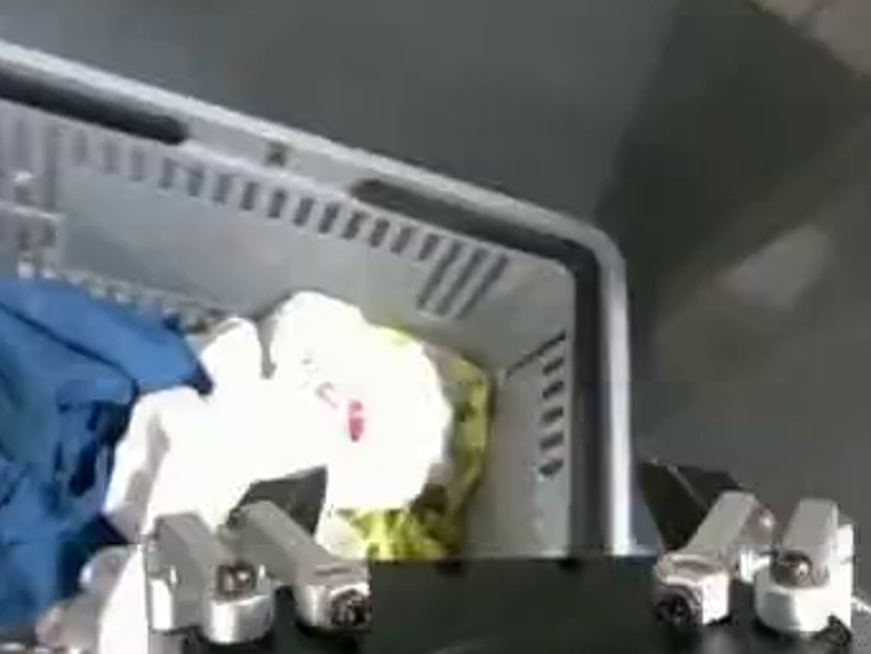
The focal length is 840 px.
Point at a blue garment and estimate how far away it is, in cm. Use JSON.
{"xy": [8, 423], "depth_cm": 47.6}
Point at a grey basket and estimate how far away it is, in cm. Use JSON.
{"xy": [151, 194], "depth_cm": 51.0}
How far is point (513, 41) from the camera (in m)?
0.958
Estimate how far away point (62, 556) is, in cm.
48.7
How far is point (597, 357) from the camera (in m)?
0.486
